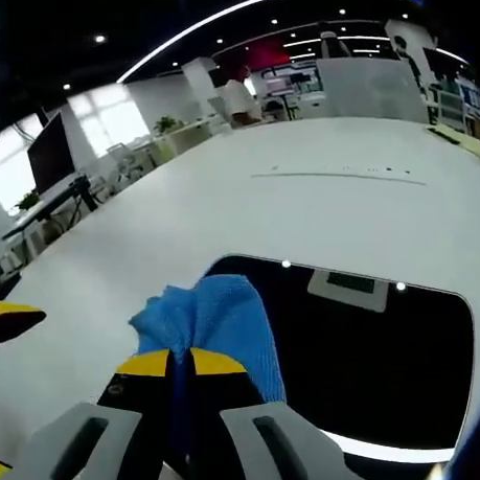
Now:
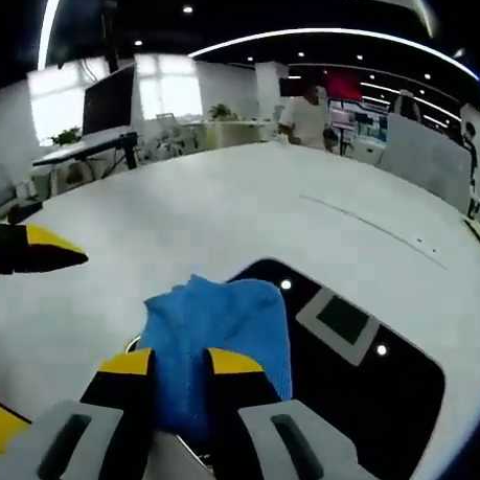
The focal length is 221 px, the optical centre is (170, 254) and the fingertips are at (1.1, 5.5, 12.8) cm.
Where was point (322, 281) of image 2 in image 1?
[293, 260]
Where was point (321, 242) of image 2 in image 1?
[283, 215]
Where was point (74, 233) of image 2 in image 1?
[55, 290]
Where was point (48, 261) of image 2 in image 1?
[14, 328]
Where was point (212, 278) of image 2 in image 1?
[185, 285]
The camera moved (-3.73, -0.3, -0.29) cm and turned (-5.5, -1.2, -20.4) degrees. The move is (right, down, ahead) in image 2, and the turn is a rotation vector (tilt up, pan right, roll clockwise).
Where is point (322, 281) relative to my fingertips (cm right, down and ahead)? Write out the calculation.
Same point in image 1: (293, 260)
Lens distortion: too large to triangulate
Estimated depth: about 16.9 cm
Right of the camera: about 14.1 cm
Down from the camera: about 2.6 cm
Offset = (right, down, depth) - fingertips = (14.1, 2.6, 16.9) - (1.1, 5.5, 12.8) = (13.0, -2.9, 4.1) cm
If I closed now, would that point be between the fingertips? no
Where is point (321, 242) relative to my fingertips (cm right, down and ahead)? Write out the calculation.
Same point in image 1: (283, 215)
Lens distortion: too large to triangulate
Estimated depth: about 21.5 cm
Right of the camera: about 17.7 cm
Down from the camera: about -1.4 cm
Offset = (right, down, depth) - fingertips = (17.7, -1.4, 21.5) - (1.1, 5.5, 12.8) = (16.6, -6.9, 8.7) cm
If I closed now, would that point be between the fingertips? no
